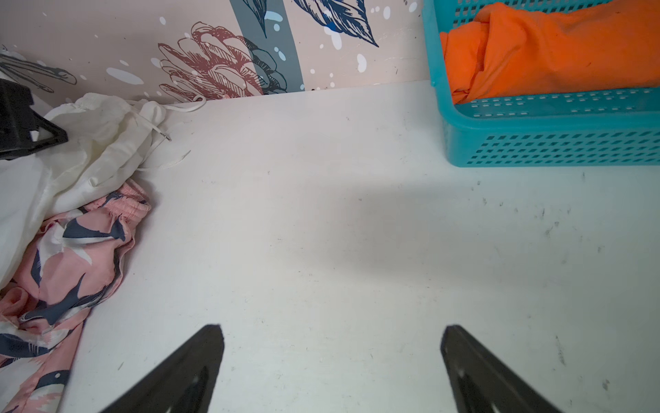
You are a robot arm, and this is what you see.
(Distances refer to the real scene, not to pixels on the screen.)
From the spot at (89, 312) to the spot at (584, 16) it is 70.8 centimetres.
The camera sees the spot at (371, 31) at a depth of 36.8 centimetres.
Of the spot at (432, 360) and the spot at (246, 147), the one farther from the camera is the spot at (246, 147).
